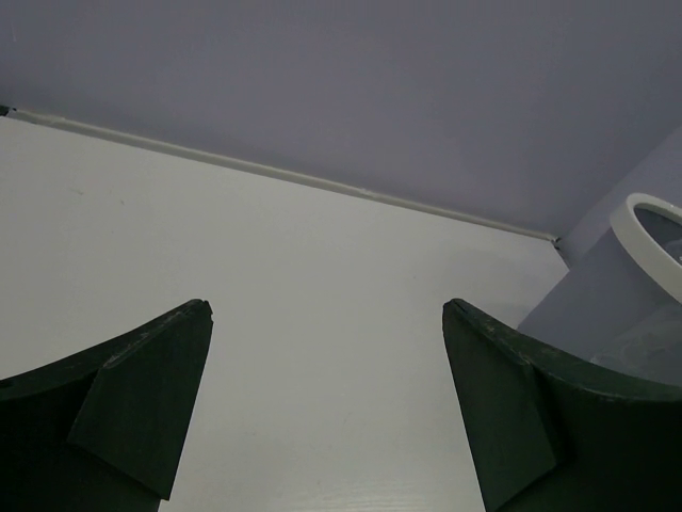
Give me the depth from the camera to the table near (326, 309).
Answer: 58.2 centimeters.
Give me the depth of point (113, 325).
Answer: 44.7 centimeters.
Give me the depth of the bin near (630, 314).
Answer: 51.0 centimeters.
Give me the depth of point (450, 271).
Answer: 76.1 centimeters.
